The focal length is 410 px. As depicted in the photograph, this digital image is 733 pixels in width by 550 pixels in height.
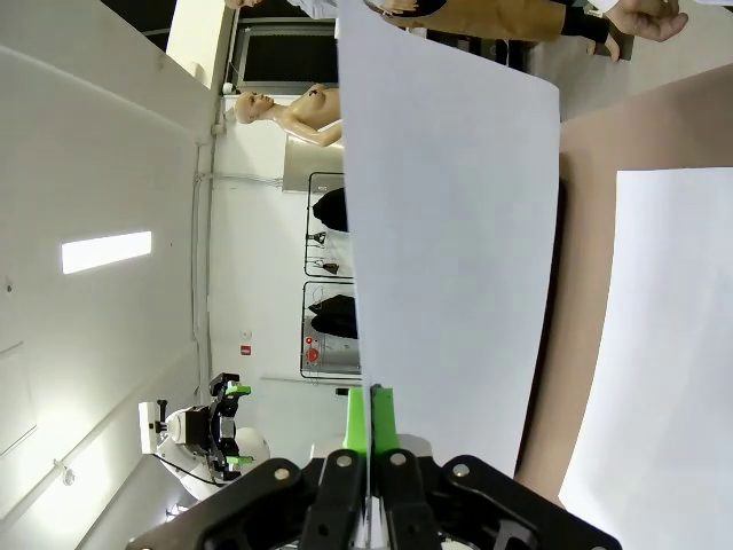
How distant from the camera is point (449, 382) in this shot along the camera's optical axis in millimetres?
176

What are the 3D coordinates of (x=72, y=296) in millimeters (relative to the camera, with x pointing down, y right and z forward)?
(47, -1770, 2021)

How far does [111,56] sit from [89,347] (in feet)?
6.128

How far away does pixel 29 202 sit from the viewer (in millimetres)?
1531

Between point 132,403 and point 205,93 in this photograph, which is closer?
point 132,403

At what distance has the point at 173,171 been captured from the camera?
3330 mm

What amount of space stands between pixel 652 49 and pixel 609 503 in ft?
5.293

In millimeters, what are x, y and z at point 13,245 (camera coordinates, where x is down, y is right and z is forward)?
(-205, -1715, 1445)

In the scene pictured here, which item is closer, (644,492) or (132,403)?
(644,492)

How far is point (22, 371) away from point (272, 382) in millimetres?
3285

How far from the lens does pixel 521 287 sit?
0.610 feet

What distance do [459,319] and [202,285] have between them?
14.807 feet

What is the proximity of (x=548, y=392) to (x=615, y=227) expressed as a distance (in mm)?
187

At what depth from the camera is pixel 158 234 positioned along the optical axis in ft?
10.480

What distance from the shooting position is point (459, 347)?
6.85 inches

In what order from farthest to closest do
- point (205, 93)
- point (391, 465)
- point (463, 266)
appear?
point (205, 93) → point (463, 266) → point (391, 465)

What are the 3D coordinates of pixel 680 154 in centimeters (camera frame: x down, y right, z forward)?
(-8.7, 20.2, 20.3)

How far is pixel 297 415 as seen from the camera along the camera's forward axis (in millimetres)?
4731

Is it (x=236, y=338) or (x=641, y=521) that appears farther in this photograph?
(x=236, y=338)

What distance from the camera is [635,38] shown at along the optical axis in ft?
3.873

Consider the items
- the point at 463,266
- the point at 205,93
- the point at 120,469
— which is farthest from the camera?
the point at 205,93

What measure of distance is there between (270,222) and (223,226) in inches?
21.38

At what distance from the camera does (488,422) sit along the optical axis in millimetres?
198
